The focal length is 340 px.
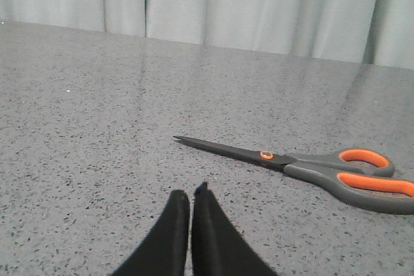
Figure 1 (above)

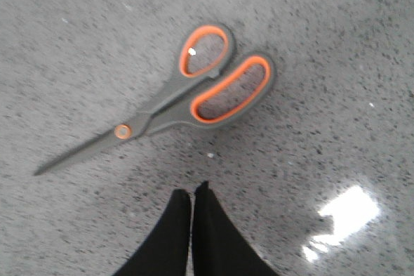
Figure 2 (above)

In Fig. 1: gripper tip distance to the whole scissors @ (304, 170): 0.18 m
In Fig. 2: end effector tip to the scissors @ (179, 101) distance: 0.15 m
